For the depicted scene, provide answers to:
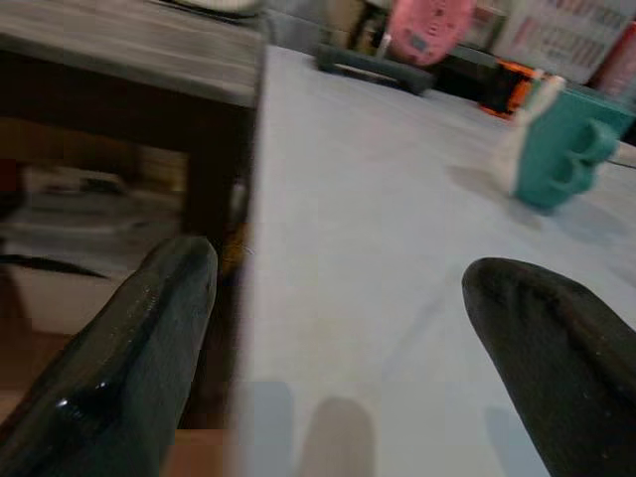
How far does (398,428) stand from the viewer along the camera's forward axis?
0.14 meters

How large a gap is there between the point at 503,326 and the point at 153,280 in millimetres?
73

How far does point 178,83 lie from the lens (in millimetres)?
404

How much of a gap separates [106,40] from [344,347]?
1.454 feet

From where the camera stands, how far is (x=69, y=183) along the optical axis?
922 millimetres

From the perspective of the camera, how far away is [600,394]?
63 millimetres

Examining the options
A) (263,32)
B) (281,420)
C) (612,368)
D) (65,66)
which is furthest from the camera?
(263,32)

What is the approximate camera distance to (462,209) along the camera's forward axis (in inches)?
12.49

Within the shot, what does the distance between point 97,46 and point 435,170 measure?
0.36m

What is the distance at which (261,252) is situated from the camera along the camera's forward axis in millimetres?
203

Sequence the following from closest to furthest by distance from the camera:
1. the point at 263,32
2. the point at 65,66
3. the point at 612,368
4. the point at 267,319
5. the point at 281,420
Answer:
the point at 612,368 < the point at 281,420 < the point at 267,319 < the point at 65,66 < the point at 263,32

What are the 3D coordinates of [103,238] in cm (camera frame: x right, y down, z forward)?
(-46.5, -0.4, 85.9)

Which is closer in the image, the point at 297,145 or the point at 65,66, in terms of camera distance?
the point at 297,145

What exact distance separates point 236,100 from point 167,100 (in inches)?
2.76

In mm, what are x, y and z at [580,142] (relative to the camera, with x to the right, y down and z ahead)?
(194, -73, 303)

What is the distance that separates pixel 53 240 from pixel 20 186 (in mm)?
271

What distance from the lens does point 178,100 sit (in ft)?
1.36

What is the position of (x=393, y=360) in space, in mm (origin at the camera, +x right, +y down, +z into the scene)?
(29, 49, 166)

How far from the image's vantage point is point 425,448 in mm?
137

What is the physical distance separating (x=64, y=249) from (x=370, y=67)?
69.9 cm

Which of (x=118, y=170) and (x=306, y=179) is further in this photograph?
(x=118, y=170)

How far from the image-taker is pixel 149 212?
3.080ft

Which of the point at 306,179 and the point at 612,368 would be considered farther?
the point at 306,179
